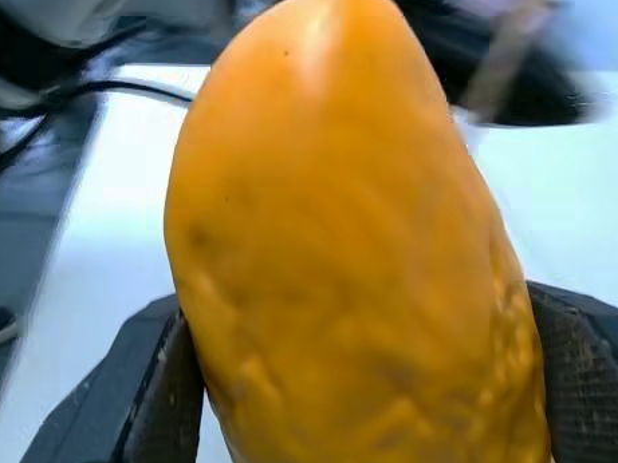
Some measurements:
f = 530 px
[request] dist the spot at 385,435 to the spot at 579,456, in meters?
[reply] Around 0.029 m, point to point.
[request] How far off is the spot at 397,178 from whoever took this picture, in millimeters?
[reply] 66 mm from the camera.
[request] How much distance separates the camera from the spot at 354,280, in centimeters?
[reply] Depth: 6.4 cm.
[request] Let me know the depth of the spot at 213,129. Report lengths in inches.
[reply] Its depth is about 2.8 in.
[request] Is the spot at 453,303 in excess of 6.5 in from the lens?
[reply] nope
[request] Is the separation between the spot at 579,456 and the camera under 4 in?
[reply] yep
